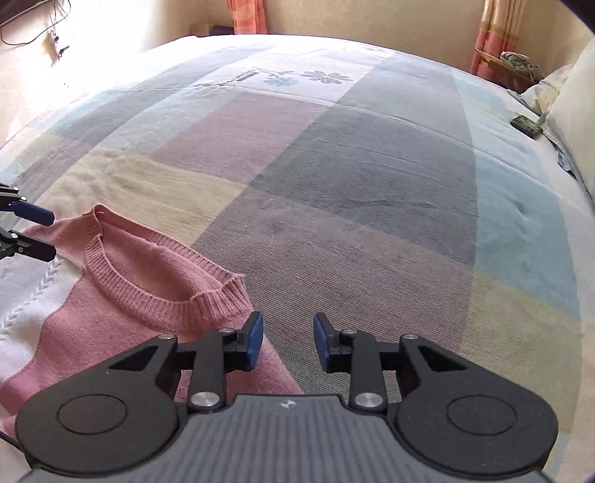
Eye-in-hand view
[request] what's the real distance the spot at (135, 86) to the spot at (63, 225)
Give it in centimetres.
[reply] about 55.7 cm
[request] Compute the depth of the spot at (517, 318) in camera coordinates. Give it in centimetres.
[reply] about 18.4 cm
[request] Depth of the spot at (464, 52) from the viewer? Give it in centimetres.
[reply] about 120.8 cm
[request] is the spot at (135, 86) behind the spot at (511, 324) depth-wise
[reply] yes
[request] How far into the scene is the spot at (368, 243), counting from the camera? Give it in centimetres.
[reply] about 23.7 cm
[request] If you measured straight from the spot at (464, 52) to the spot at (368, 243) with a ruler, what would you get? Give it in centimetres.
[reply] about 202.9 cm
